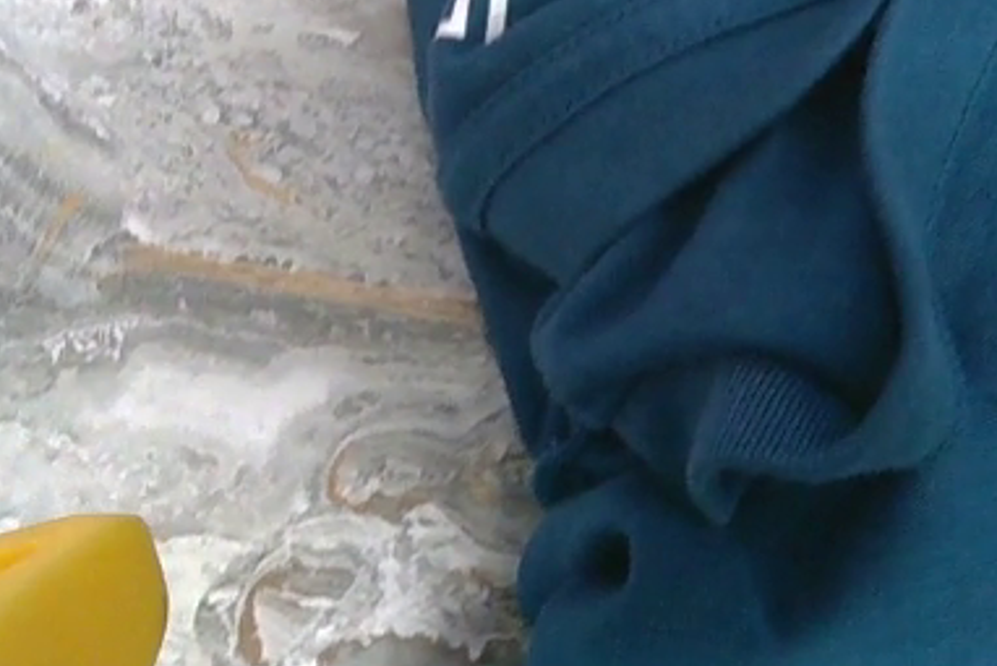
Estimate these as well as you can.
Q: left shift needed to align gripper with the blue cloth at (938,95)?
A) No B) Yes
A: A
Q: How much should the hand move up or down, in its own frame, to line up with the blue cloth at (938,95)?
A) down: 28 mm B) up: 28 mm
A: B
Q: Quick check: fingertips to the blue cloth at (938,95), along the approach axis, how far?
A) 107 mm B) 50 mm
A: B
